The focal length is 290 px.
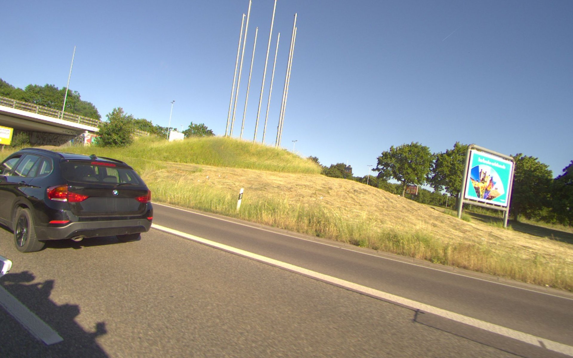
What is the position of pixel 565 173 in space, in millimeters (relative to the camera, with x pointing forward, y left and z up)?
(51626, -48649, 2216)

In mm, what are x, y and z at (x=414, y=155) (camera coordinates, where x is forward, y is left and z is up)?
(63914, -27627, 6592)

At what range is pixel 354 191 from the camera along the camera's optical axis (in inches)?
1003

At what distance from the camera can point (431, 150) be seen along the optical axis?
70.7m

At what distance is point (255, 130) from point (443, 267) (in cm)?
3302

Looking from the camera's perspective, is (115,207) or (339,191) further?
(339,191)

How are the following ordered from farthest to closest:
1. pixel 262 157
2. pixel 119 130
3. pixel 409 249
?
1. pixel 119 130
2. pixel 262 157
3. pixel 409 249

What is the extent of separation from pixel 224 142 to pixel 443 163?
51.0m

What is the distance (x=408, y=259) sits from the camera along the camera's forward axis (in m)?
8.41

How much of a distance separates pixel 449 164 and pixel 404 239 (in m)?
63.4

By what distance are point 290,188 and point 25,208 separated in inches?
685

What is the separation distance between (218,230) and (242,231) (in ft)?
2.76

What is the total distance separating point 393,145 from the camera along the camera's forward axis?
219 ft

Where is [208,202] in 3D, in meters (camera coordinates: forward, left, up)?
(12.48, 3.35, -0.63)

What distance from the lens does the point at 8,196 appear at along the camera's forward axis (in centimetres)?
473

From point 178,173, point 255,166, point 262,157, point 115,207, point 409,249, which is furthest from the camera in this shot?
point 262,157

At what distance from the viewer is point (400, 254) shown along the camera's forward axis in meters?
8.68

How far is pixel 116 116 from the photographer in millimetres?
39115

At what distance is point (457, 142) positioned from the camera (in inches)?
2575

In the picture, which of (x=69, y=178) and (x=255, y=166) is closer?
(x=69, y=178)

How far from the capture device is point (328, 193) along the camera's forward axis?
2209 cm

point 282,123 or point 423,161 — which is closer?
point 282,123

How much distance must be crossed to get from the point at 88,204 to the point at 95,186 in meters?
0.25
